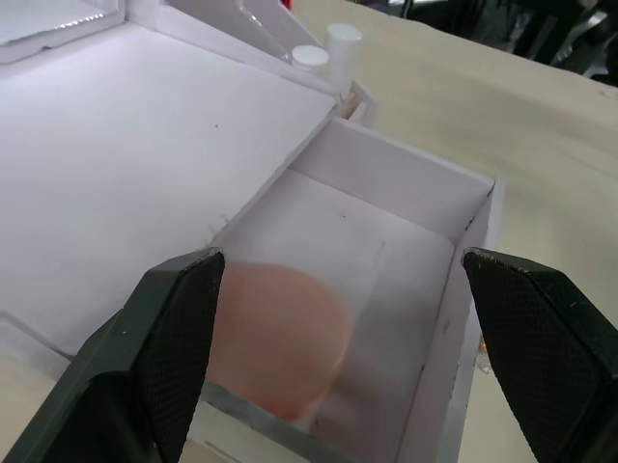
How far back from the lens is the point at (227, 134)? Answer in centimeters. Approximately 15.3cm.
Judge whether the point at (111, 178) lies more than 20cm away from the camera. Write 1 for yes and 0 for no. 0
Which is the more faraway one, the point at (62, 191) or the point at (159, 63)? The farther one is the point at (159, 63).
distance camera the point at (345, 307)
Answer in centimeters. That's 16.0cm.
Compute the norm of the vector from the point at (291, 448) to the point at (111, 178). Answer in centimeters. Roughly 9.9cm in a straight line.
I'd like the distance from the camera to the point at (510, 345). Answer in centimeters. 7.9cm from the camera.
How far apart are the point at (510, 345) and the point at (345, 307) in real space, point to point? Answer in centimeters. Close to 8.6cm.
